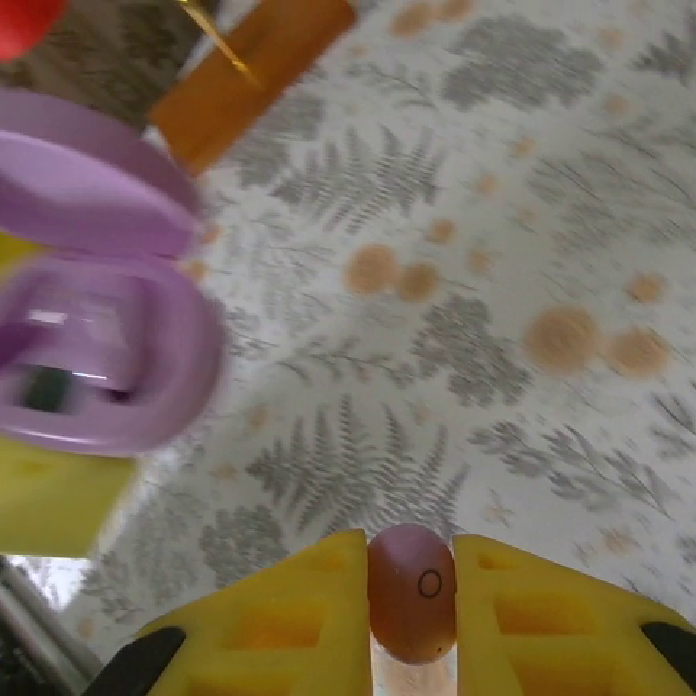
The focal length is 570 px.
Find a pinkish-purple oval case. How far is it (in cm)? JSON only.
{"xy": [25, 170], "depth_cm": 9.9}
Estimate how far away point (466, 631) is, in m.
0.06
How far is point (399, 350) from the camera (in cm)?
36.8
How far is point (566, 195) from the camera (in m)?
0.35
